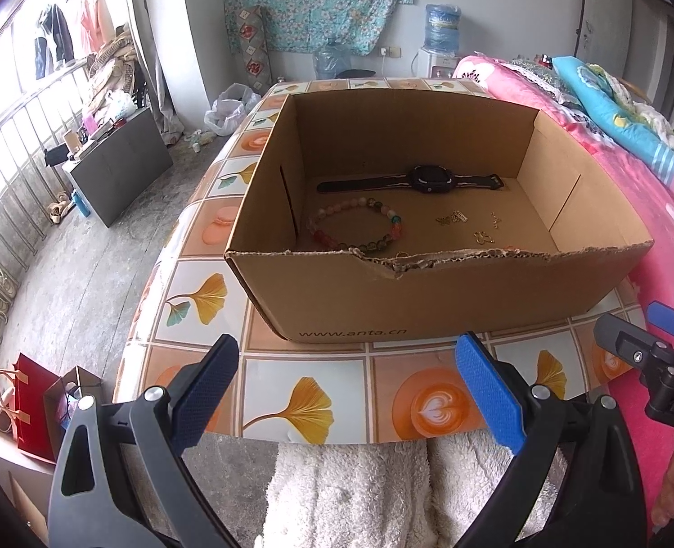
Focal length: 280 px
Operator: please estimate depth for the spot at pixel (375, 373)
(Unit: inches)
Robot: 7.7 inches.
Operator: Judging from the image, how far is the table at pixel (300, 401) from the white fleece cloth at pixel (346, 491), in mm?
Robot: 92 millimetres.
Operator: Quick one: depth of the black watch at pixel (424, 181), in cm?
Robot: 29.4 centimetres.
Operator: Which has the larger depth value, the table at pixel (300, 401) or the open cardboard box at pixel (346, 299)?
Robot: The table.
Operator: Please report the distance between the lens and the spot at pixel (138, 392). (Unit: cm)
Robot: 18.7 centimetres.
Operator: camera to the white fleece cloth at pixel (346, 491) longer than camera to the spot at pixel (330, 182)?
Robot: No.
